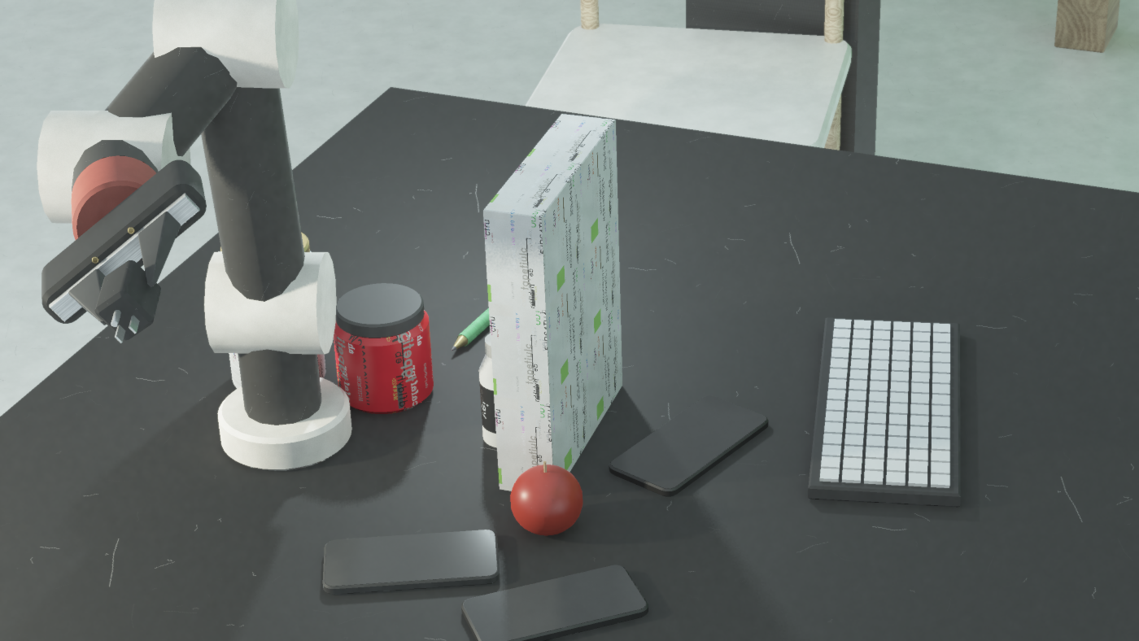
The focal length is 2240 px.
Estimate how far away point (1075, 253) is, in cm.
231.7
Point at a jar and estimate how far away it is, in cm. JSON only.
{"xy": [383, 348], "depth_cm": 204.5}
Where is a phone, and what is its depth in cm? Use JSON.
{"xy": [688, 446], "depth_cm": 200.5}
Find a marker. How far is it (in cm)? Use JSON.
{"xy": [473, 330], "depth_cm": 219.4}
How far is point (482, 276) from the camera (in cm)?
231.7
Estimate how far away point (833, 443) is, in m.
1.985
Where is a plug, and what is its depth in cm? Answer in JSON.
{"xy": [127, 301], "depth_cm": 151.8}
